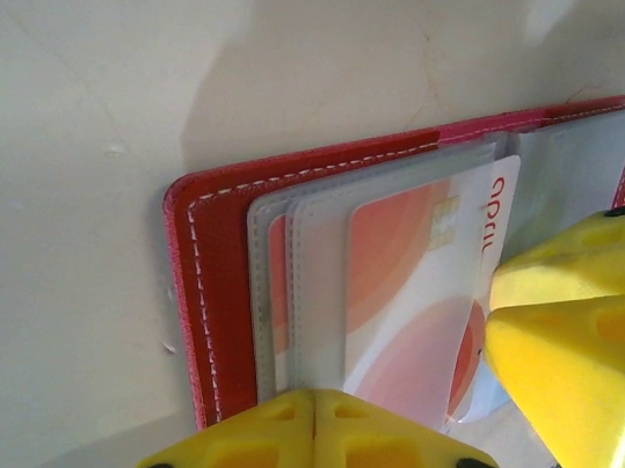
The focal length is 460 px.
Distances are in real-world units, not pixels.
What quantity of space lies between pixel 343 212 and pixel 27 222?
48 mm

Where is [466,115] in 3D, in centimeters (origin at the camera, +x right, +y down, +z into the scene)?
(3.5, -2.7, 10.4)

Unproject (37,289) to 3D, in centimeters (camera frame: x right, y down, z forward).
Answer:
(-3.8, 0.8, 6.3)

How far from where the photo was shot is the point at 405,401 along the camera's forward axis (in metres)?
0.117

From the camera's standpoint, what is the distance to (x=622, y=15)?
0.420ft

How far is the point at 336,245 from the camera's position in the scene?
0.082 m

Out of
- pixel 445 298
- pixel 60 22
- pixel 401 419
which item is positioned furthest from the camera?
pixel 445 298

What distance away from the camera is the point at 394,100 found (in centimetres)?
8.9

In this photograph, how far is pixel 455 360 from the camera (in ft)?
0.411

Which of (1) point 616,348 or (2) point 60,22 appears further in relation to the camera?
(1) point 616,348

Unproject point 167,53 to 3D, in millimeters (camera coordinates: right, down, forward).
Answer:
(-20, -24, 62)

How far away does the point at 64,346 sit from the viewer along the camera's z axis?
0.068 m

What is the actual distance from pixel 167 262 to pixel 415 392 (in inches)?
3.03

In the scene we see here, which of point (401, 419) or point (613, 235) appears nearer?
point (401, 419)

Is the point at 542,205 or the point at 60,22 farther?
the point at 542,205

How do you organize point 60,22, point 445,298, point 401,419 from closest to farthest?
1. point 60,22
2. point 401,419
3. point 445,298

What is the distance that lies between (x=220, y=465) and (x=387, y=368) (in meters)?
0.049

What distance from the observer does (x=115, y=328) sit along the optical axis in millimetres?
72

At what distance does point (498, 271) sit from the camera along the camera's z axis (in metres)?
0.121

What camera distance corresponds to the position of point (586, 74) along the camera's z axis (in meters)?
0.128

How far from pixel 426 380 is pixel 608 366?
5.0 cm

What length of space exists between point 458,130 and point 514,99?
24 millimetres

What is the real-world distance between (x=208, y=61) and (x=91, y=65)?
16 millimetres
